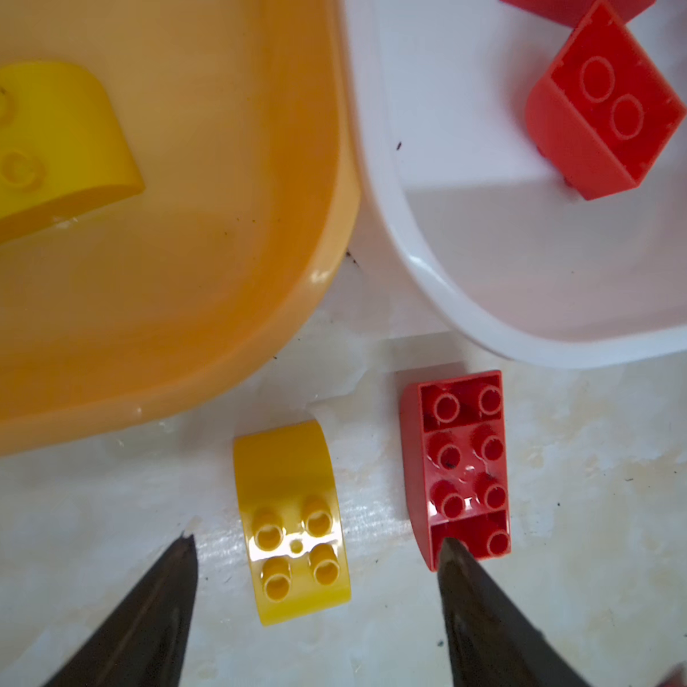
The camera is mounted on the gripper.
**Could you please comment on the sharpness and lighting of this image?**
The image is reasonably clear and evenly lit, with some glossy highlights and soft shadows.

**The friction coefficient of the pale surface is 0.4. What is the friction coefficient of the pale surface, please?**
It is 0.4.

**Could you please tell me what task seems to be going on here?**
The gripper seems to be sorting toy bricks into containers by colour.

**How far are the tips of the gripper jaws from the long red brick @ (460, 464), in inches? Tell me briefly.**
About 2.6 inches from the long red brick @ (460, 464).

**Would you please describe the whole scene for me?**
A yellow-orange container and a white container sit side by side on a pale, mottled surface, with yellow and red toy bricks inside them. A yellow brick and a red brick lie on the surface in front of them. Two dark gripper fingers reach in from the bottom of the view.

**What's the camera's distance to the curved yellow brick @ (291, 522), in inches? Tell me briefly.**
4.9 inches.

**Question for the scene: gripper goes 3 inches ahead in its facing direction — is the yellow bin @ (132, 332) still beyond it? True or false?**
false

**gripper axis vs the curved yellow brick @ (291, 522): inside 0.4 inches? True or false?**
false

